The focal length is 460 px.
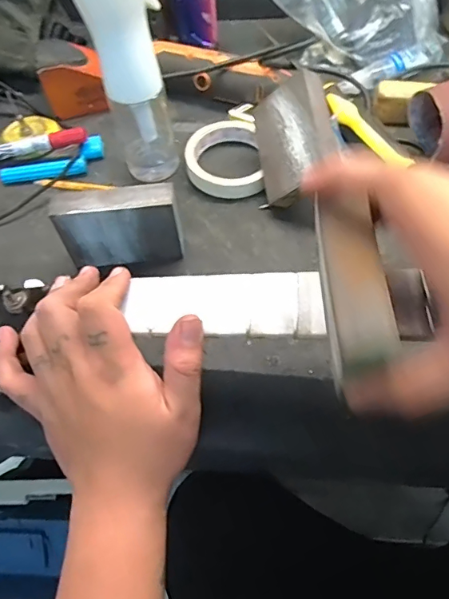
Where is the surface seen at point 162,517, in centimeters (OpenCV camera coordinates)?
(-4.0, 14.0, 29.7)

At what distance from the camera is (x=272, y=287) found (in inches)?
12.01

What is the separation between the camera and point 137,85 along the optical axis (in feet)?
1.35

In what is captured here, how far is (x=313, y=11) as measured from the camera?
557 millimetres

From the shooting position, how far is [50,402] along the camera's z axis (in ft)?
1.00

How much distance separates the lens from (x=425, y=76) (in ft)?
1.70

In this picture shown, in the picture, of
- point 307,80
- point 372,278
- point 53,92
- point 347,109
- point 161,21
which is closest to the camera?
point 372,278

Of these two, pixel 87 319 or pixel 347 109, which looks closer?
pixel 87 319

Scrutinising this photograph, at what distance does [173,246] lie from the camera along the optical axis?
0.41 m

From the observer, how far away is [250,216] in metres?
0.45

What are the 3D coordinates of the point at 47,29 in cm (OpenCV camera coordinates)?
(-20.8, -31.7, 54.4)

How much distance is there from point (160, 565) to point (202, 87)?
47.4 cm

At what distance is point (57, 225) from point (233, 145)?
0.22 metres

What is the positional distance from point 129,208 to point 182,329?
5.34 inches

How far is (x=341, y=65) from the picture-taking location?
564 mm

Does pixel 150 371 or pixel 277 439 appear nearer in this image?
pixel 150 371

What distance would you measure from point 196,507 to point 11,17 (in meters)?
0.59

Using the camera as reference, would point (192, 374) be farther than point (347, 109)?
No

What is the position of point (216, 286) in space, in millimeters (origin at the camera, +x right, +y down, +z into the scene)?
(-5, -9, 317)

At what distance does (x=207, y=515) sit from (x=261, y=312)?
0.29 metres

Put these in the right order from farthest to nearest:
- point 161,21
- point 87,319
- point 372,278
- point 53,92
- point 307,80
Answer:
point 161,21, point 53,92, point 307,80, point 87,319, point 372,278

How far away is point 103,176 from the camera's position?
0.50 metres

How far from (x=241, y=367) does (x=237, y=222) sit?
155 mm
